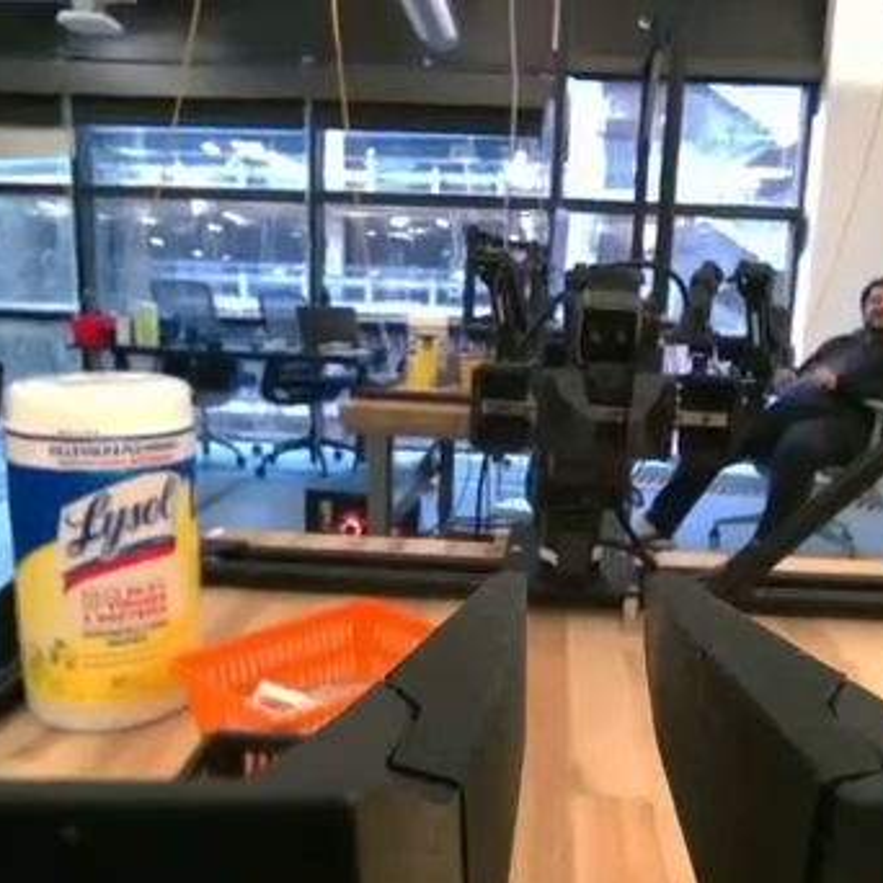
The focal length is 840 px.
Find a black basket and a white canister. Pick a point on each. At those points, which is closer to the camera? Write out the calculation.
Black basket: at (231, 752), depth ≈ 41.9 cm
White canister: at (99, 427), depth ≈ 49.0 cm
Compare the depths: 41.9 < 49.0
Closer: black basket
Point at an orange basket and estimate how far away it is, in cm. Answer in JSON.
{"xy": [339, 646], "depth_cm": 59.0}
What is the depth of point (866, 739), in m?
0.064
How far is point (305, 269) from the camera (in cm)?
469.0
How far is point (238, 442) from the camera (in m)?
4.652
